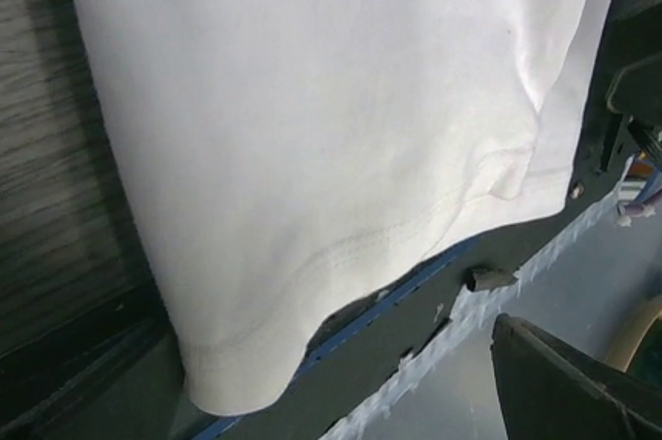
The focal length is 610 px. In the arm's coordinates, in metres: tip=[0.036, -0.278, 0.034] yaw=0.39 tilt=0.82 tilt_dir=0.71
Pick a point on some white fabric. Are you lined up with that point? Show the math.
White fabric: at (327, 57)
Going straight down, the gripper lands at: (305, 307)
Error right in the picture ≈ 0.014 m
Error up in the picture ≈ 0.059 m
Picture right, in the arm's axes = (cos(yaw), sin(yaw)) = (cos(0.39), sin(0.39)) = (0.925, 0.380)
Picture up, in the arm's axes = (-sin(yaw), cos(yaw)) = (-0.380, 0.925)
Move = error right * picture right + error up * picture up = 0.014 * (0.925, 0.380) + 0.059 * (-0.380, 0.925) = (-0.009, 0.060) m
New position = tip + move = (0.036, -0.278) + (-0.009, 0.060) = (0.027, -0.218) m
Distance to move = sqrt((-0.009)^2 + 0.060^2) = 0.061 m
Lined up (within 0.02 m)? 0.061 >= 0.02, so no
